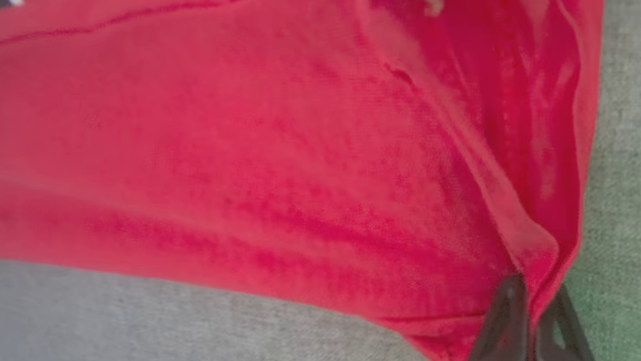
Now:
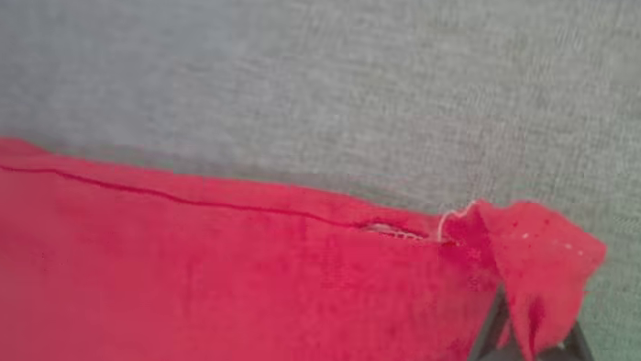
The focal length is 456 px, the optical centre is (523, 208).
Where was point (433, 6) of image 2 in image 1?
out of view
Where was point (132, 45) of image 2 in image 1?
out of view
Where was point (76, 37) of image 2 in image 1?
out of view
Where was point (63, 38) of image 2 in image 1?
out of view
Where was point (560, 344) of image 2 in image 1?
on the gripper
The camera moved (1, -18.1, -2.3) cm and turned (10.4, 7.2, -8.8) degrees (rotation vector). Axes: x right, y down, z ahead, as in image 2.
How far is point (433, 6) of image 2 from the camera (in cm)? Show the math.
Match in image 1: out of view, so can't triangulate
Depth by eye: about 14.2 cm
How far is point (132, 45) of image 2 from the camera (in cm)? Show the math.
Match in image 1: out of view, so can't triangulate
Depth by eye: about 15.1 cm
